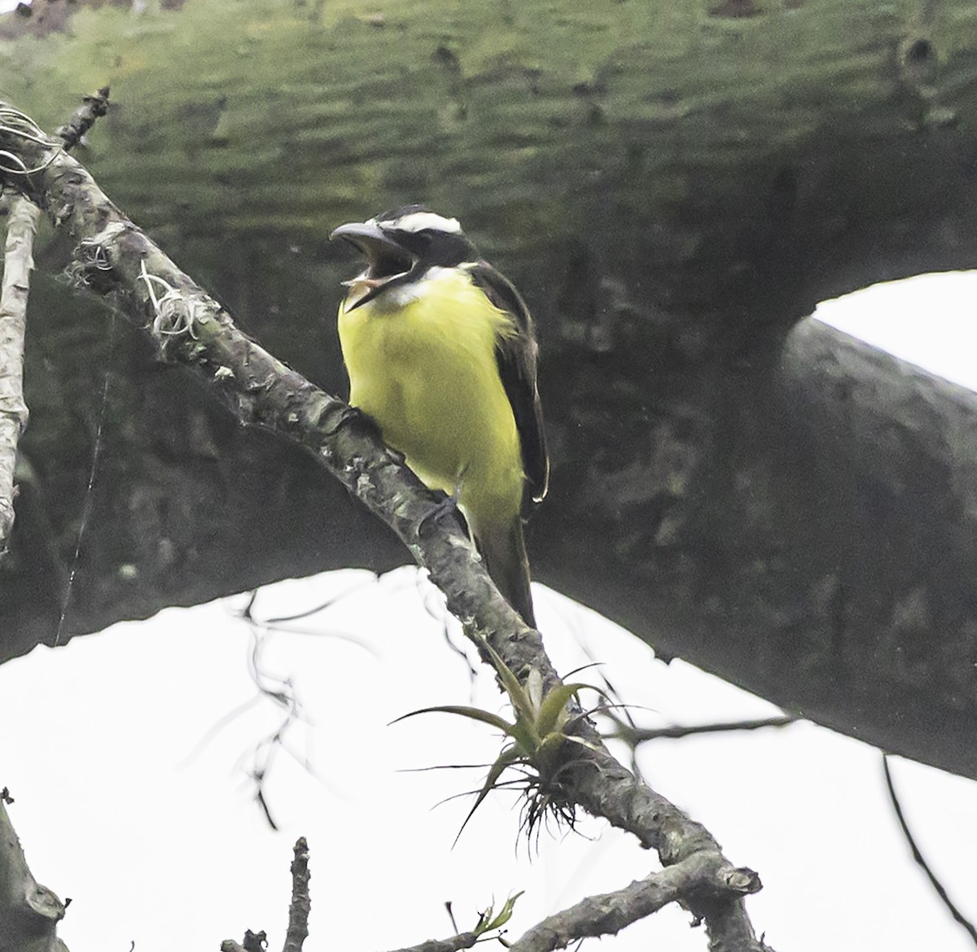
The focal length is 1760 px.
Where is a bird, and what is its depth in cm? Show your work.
Location: (450, 377)
Edges: (389, 211), (536, 624)
Size in the image = sqrt((536 - 389)**2 + (624 - 211)**2) = 438 px
Actual size ~ 20.0 cm
Distance = focal length * actual size / size in the image = 1760 * 20.0 / 438 = 80.4 cm
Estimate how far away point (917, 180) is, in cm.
80.6
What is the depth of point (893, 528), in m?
0.865
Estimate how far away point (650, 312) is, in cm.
82.9
